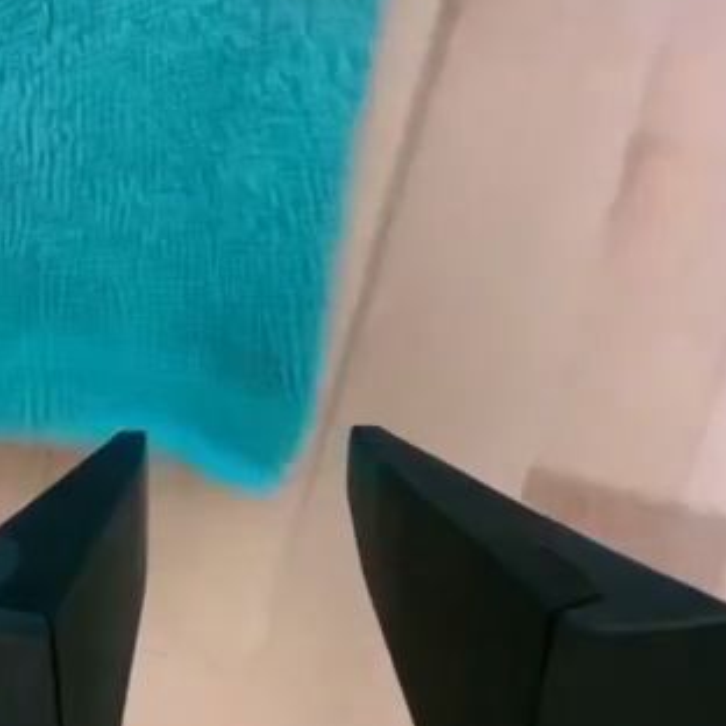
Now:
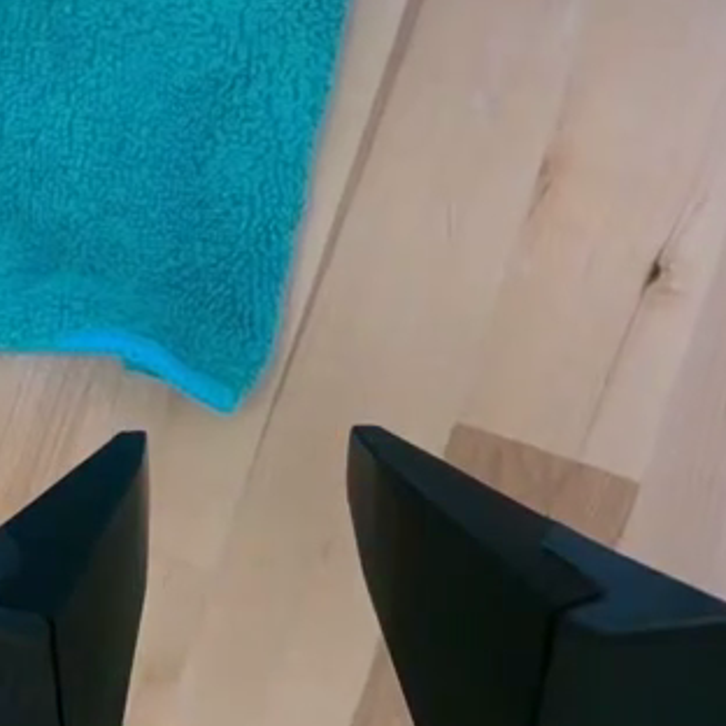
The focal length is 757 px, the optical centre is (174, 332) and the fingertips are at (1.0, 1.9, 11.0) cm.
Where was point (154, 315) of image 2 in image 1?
[161, 372]
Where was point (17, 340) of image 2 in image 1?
out of view
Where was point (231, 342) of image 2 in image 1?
[263, 403]
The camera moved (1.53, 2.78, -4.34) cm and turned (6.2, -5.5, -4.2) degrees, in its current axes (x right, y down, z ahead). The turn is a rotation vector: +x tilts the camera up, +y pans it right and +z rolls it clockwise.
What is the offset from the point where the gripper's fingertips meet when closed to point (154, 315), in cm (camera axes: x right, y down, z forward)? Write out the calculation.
In image 1: (161, 372)
Lens distortion: small
Corrected for the turn = (161, 372) rotated by (-6.2, 5.5, 4.2) degrees = (228, 457)
Shift in y = 457 - 315 = 142 px
Pixels from centre = 457 - 332 = 125 px
Depth = (focal length * move down - pixels from centre * move ahead) / shift = (757 * 2.78 - 125 * (-4.34)) / 142 = (2104.46 - (-542.5)) / 142 = 2646.96 / 142 = 18.6 cm
Right of the camera = (x - centre x) * depth / focal length = (154 - 174) * 18.6 / 757 = -0.5 cm
Down from the camera = (y - centre y) * depth / focal length = (315 - 332) * 18.6 / 757 = -0.4 cm
Offset = (right, down, depth) - fingertips = (-0.5, -0.4, 18.6) - (1.0, 1.9, 11.0) = (-1.5, -2.3, 7.6) cm
Between the fingers? no
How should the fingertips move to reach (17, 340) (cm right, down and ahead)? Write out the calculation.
In image 1: out of view, so can't triangulate
Depth ~ 18.5 cm
Right of the camera = (x - centre x) * depth / focal length = (17 - 174) * 18.5 / 757 = -3.8 cm
Down from the camera = (y - centre y) * depth / focal length = (340 - 332) * 18.5 / 757 = 0.2 cm
Offset = (right, down, depth) - fingertips = (-3.8, 0.2, 18.5) - (1.0, 1.9, 11.0) = (-4.8, -1.7, 7.5) cm
Between the fingers? no
